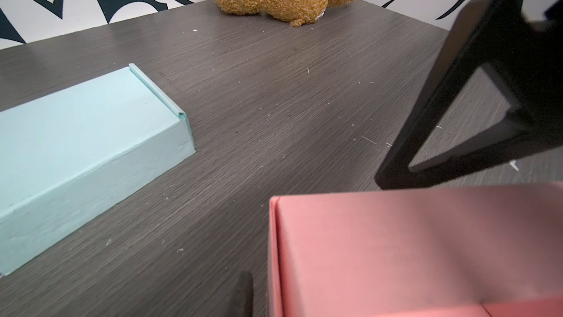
Q1. Which is it for the brown teddy bear to reach the finished light blue box at x=60, y=156: farther from the camera, or closer to it?
A1. closer

Q2. Pretend the robot grabs the finished light blue box at x=60, y=156 and brings it to the brown teddy bear. Does the gripper carry it left or right in the frame?
A2. right

Q3. Which vertical direction in the image takes the gripper toward the finished light blue box at x=60, y=156, down or up?
A3. up

Q4. As seen in the frame, should the brown teddy bear be carried up or down to reach the finished light blue box at x=60, y=156?
A4. down

